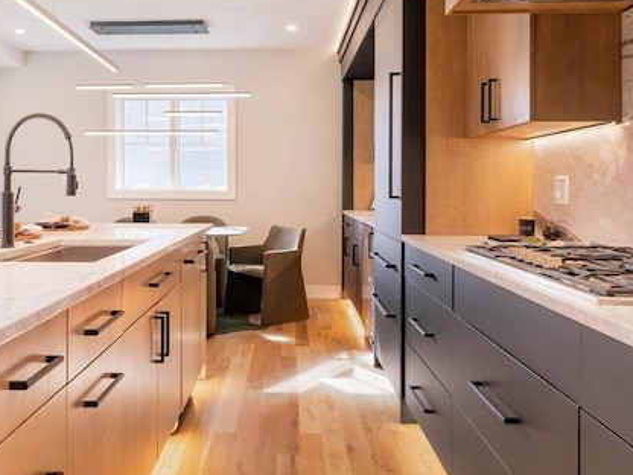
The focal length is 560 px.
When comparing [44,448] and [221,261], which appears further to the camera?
[221,261]

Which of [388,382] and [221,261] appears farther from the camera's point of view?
[221,261]

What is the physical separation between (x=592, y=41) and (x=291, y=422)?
6.79ft

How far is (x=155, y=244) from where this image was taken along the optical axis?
2170mm

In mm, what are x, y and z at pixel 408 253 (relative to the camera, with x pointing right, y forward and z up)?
(420, 2624, -70)

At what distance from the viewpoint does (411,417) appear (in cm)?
276

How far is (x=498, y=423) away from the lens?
59.5 inches

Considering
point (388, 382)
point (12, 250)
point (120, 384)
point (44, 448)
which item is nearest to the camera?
point (44, 448)

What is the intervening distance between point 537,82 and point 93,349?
5.74 ft

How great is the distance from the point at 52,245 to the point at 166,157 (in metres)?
3.84

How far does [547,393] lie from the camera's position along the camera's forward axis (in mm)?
1240

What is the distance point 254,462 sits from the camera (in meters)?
2.34

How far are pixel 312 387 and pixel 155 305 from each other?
1.47 m

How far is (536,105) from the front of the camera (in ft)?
6.83

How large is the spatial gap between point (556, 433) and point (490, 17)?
1.82 metres

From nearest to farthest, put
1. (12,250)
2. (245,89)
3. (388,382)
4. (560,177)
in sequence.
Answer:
(12,250) < (560,177) < (388,382) < (245,89)

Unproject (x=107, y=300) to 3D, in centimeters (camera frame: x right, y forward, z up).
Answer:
(-55, 147, -17)

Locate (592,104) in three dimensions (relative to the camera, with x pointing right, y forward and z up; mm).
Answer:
(1001, 2082, 487)

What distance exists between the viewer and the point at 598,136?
2.21 meters

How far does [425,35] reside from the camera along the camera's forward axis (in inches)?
106

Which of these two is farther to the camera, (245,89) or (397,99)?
(245,89)

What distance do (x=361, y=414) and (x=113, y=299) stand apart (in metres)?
1.72

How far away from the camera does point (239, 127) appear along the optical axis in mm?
5857
